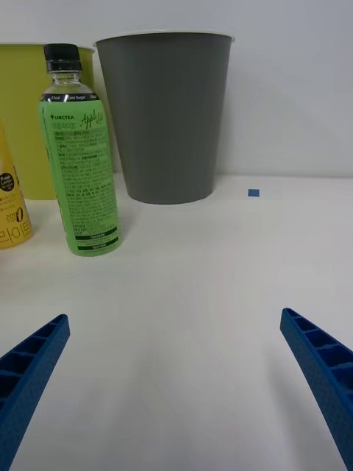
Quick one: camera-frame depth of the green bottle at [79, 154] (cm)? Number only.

27.5

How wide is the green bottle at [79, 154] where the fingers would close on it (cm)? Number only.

6.2

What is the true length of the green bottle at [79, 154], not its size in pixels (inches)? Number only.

8.1

